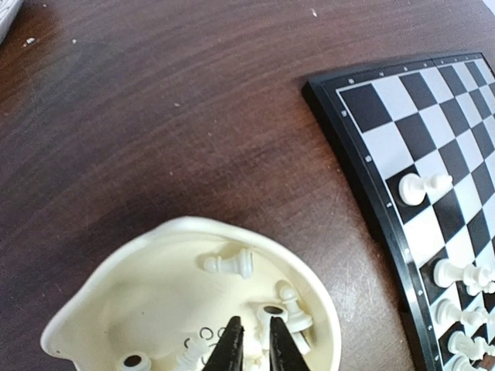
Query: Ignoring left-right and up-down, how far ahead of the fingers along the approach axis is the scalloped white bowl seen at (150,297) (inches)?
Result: 1.0 inches
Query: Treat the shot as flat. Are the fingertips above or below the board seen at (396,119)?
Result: Below
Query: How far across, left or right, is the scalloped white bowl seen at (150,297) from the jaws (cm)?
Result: Left: 5.6 centimeters
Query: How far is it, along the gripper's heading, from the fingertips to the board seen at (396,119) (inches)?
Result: 4.0 inches
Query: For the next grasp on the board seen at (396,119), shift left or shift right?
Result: Right
